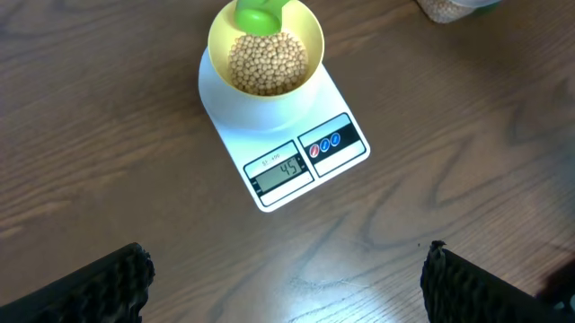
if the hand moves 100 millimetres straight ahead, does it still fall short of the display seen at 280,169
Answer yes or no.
yes
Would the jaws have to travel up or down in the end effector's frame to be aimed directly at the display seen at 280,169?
You'd move down.
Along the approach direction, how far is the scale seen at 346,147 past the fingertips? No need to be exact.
251 millimetres along the approach axis.
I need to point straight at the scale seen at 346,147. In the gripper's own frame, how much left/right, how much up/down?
It's 68 millimetres right and 66 millimetres down.
